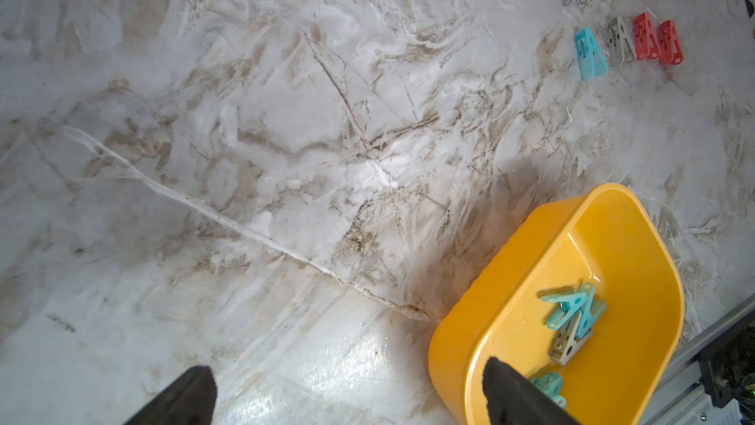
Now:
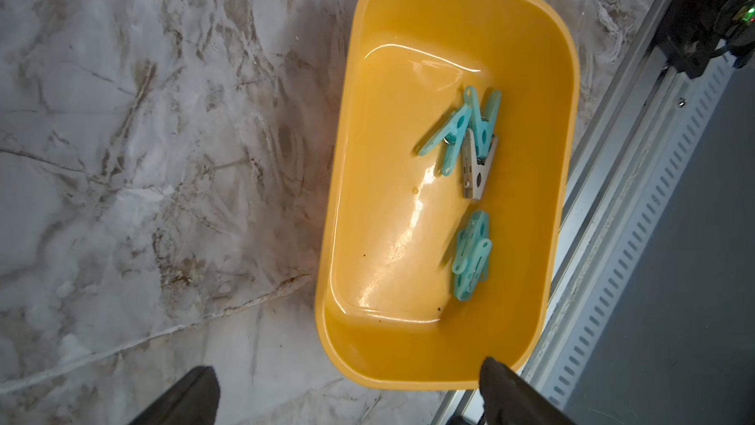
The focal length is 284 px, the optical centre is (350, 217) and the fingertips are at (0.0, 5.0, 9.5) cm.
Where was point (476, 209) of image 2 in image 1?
[554, 371]
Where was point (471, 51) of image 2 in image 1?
[602, 265]
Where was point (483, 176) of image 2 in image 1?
[573, 350]
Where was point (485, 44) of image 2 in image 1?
[617, 268]
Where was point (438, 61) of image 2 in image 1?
[577, 252]
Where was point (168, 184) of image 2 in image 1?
[397, 181]
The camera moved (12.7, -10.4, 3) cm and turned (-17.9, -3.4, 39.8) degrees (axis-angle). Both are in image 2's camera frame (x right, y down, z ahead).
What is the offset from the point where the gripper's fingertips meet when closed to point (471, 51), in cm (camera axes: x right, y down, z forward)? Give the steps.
Match in image 1: (602, 265)
Lens distortion: small
Without the rotation = (602, 265) rotated by (17.9, 3.4, -39.8) degrees = (595, -25)
Disparity in x = 595 - 471 = 124 px
Pixels from centre = 595 - 350 = 245 px
Depth = (focal length × move right - pixels from centre × move ahead) / disparity = (284 × 12.7 - 245 × 3) / 124 = (3606.8 - 735) / 124 = 2871.8 / 124 = 23.2 cm
Right of the camera ≈ 10.0 cm
Down from the camera ≈ -12.7 cm
From the fingertips = (right, down, depth) - fingertips = (10.0, -12.7, 23.2) - (0.0, 5.0, 9.5) = (10.0, -17.7, 13.7) cm
Is that point where the fingertips would close? no
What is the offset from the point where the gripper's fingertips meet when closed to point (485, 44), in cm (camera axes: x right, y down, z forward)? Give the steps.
Match in image 1: (617, 268)
Lens distortion: small
Without the rotation = (617, 268) rotated by (17.9, 3.4, -39.8) degrees = (613, -35)
Disparity in x = 613 - 485 = 128 px
Pixels from centre = 613 - 350 = 263 px
Depth = (focal length × move right - pixels from centre × move ahead) / disparity = (284 × 12.7 - 263 × 3) / 128 = (3606.8 - 789) / 128 = 2817.8 / 128 = 22.0 cm
Right of the camera ≈ 10.6 cm
Down from the camera ≈ -12.6 cm
From the fingertips = (right, down, depth) - fingertips = (10.6, -12.6, 22.0) - (0.0, 5.0, 9.5) = (10.6, -17.6, 12.5) cm
Is that point where the fingertips would close? no
